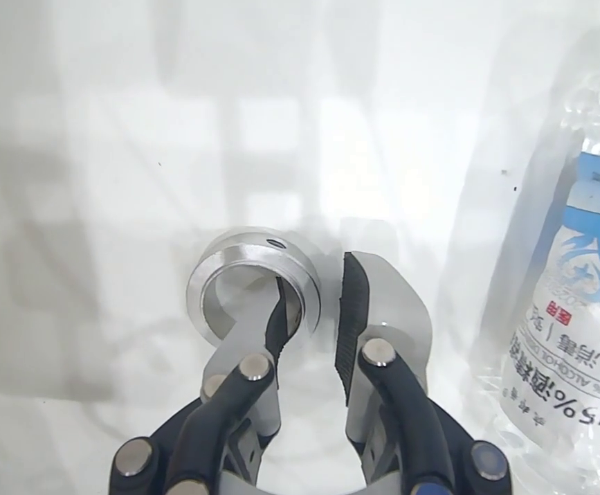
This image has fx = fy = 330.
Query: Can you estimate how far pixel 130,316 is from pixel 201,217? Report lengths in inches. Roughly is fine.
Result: 2 in
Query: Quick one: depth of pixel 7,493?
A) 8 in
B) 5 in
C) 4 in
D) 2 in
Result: A
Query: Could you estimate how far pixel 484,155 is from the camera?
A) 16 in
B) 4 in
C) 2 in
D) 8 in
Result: B
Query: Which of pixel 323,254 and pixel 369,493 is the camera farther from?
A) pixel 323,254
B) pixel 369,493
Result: A
